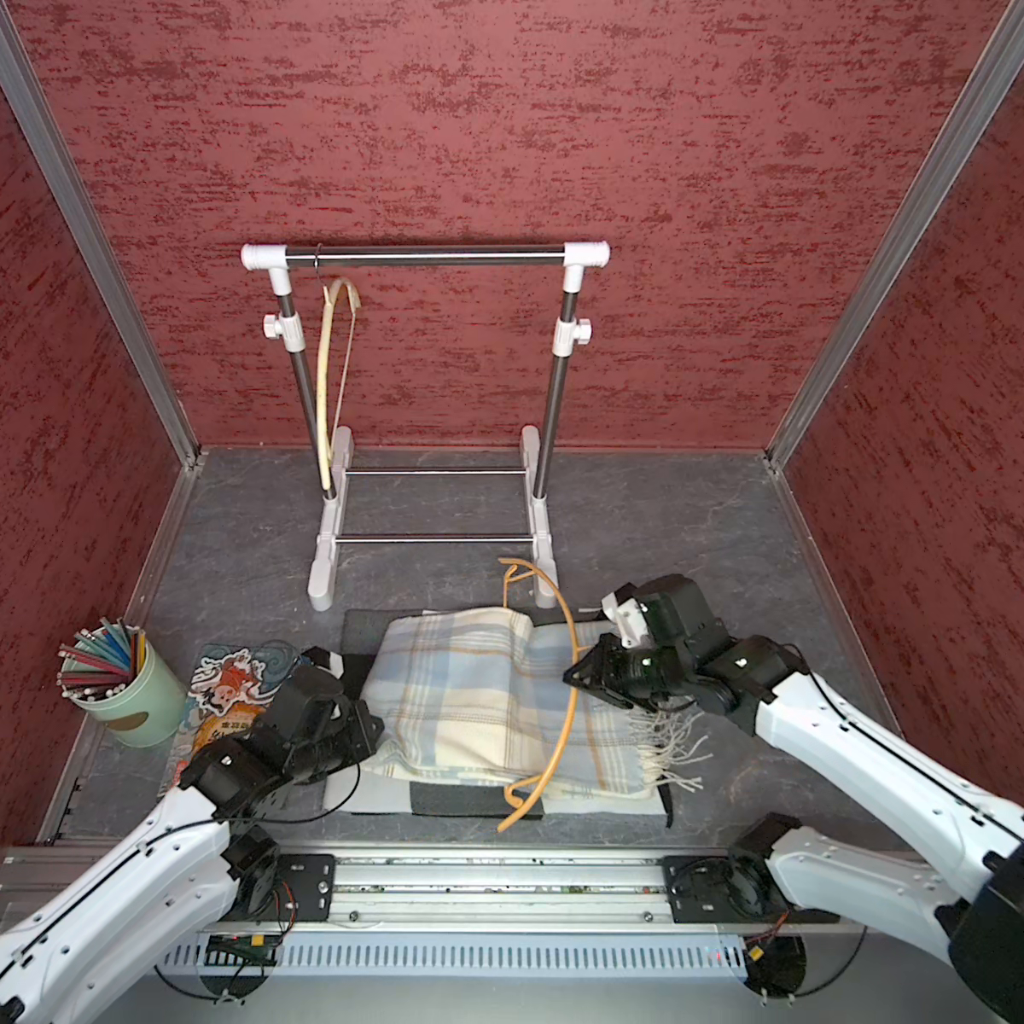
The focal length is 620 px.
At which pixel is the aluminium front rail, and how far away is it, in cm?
(386, 893), 76.8 cm
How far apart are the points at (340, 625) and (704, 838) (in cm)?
58.9
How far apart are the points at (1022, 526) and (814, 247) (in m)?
0.487
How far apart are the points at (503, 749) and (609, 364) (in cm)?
69.3
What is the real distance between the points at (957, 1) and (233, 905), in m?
1.291
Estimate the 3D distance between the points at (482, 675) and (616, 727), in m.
0.198
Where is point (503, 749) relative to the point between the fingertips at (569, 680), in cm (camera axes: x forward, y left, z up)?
-1.5, 8.6, -8.3
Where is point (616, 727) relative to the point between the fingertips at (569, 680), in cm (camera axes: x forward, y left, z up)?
5.9, -7.6, -8.2
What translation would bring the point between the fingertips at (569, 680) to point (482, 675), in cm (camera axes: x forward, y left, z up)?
7.3, 10.9, -1.3
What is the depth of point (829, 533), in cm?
112.0
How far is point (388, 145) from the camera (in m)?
0.827
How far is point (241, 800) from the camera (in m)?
0.559
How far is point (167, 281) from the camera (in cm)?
98.3
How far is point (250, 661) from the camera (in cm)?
93.9
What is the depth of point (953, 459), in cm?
83.7
